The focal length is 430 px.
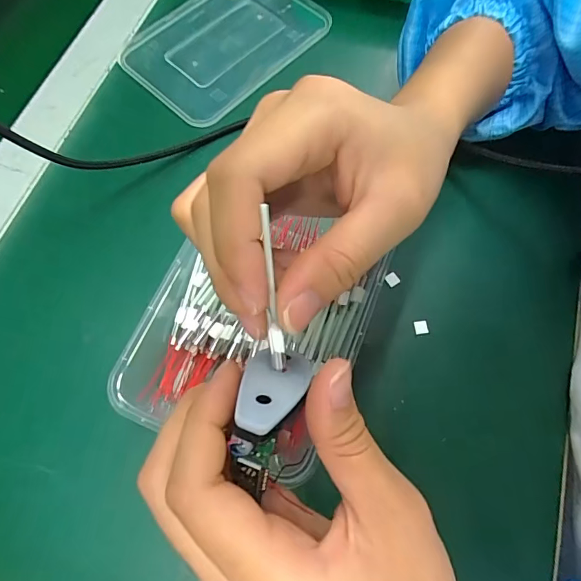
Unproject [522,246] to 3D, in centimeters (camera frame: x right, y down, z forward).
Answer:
(16.5, -3.2, 30.7)

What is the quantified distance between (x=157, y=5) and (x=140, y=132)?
0.459 feet

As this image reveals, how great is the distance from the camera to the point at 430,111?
0.183 meters

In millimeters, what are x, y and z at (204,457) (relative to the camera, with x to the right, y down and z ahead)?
(-26, 50, 132)

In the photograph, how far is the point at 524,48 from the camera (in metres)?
0.256

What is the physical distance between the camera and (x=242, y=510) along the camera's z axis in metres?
0.127

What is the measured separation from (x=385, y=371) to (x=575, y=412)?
0.109 m

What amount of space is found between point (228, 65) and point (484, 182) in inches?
8.94

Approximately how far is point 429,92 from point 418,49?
0.109 m

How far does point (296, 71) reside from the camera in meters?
0.363

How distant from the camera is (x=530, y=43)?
9.96 inches

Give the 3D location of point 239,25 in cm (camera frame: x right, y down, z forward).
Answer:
(-4.6, -23.9, 37.6)

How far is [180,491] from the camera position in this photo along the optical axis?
0.419 ft

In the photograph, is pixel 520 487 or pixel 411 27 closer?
pixel 520 487

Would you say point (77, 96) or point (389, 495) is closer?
point (389, 495)

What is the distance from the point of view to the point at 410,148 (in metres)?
0.152

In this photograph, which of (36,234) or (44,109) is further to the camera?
(44,109)

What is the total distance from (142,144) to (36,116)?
8.5cm

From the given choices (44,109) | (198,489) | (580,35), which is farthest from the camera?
(44,109)

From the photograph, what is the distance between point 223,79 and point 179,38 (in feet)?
0.223

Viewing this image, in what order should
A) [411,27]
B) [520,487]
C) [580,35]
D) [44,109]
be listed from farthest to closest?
1. [44,109]
2. [411,27]
3. [520,487]
4. [580,35]

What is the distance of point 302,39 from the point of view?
0.364 metres

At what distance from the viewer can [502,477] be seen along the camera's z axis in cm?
26.0
